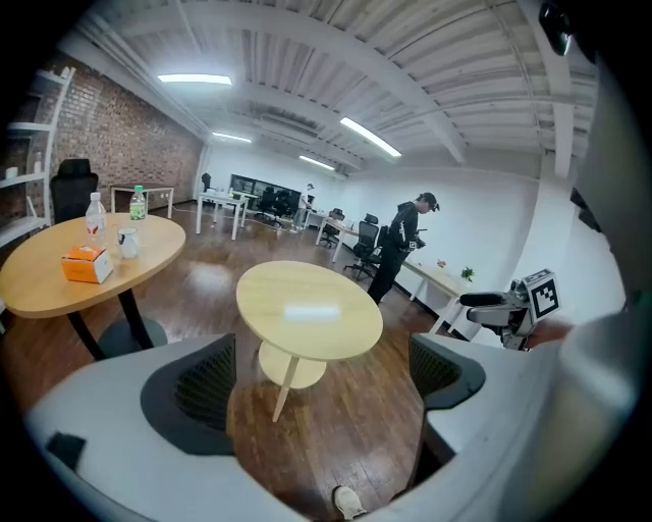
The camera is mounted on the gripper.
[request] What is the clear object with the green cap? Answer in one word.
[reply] Bottle
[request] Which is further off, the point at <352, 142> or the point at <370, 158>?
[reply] The point at <370, 158>.
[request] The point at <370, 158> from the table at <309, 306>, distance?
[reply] 5.19 metres.
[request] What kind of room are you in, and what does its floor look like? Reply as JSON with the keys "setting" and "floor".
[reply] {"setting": "open office or workspace", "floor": "brown wood planks"}
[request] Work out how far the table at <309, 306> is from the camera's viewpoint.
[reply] 0.54 metres.
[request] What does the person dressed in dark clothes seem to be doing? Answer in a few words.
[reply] Standing and looking down
